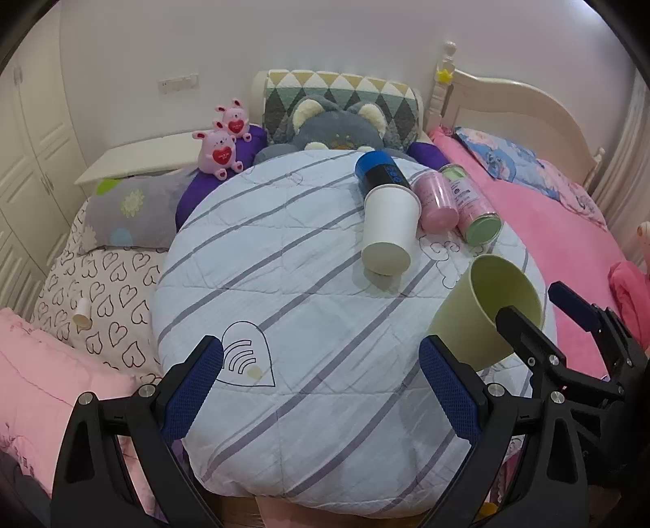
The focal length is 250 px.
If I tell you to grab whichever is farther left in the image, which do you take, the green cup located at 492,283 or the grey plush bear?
the grey plush bear

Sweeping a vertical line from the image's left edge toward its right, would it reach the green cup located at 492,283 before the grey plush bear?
no

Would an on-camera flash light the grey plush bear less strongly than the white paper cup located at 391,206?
yes

